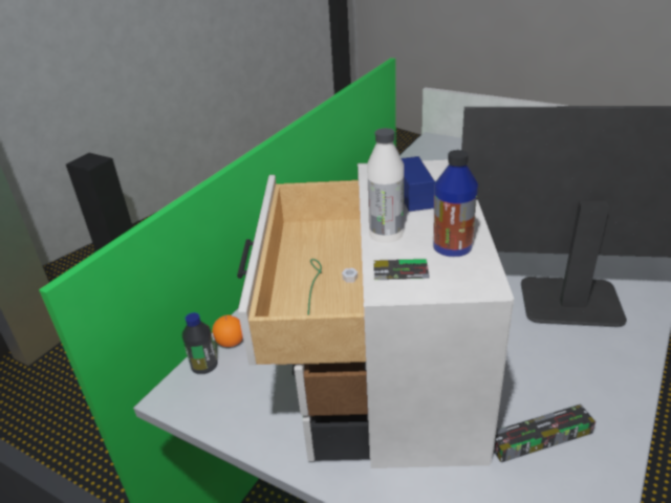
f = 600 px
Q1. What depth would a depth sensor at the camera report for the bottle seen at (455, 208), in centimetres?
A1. Roughly 90cm.

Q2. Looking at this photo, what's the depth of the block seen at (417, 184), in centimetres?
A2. Roughly 105cm.

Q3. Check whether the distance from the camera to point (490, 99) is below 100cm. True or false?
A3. False.

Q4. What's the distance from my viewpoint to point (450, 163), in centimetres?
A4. Roughly 89cm.

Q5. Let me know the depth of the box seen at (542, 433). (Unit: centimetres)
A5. Roughly 108cm.

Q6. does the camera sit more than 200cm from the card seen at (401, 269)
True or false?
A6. False.

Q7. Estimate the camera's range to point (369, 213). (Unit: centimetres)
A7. Roughly 99cm.

